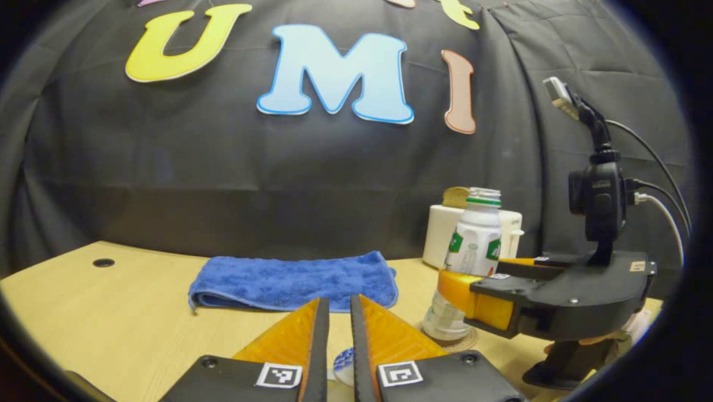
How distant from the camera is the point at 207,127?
495mm

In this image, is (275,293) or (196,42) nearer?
(275,293)

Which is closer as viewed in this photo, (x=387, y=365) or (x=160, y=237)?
(x=387, y=365)

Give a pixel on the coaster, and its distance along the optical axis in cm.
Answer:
(462, 341), 24.8 cm

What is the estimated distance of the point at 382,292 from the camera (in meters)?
0.417

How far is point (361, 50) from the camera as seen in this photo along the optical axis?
1.865ft

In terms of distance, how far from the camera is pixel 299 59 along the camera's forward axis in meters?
0.534

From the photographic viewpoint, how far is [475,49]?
66.4cm

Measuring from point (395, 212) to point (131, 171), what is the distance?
73.3 cm

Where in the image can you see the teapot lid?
(344,359)

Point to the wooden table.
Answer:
(99, 325)

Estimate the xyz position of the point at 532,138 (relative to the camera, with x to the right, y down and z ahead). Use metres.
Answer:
(0.722, -0.276, 0.769)

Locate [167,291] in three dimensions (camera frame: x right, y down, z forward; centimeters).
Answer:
(-33.7, 19.2, 31.5)

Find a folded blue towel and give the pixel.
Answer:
[295, 282]

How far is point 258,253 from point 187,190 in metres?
0.258

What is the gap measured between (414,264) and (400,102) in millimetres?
498

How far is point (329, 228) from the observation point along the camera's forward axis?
60.9cm

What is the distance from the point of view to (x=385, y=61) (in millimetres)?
588

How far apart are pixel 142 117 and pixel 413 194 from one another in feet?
2.554

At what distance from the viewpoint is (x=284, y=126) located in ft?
1.802

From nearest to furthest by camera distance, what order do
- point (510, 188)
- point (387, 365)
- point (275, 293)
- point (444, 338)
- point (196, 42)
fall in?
point (387, 365), point (444, 338), point (275, 293), point (196, 42), point (510, 188)
